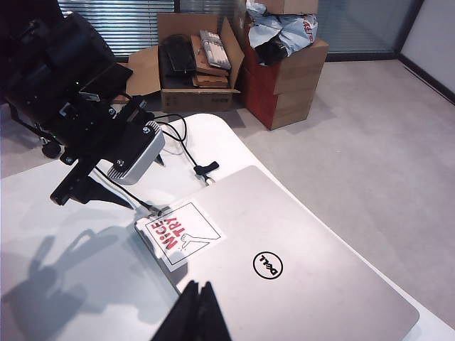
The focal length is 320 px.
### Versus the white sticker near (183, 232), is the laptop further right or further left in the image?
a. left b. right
b. right

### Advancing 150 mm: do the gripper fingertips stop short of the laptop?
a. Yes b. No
a. Yes

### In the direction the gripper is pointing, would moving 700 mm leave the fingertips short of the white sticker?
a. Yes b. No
b. No

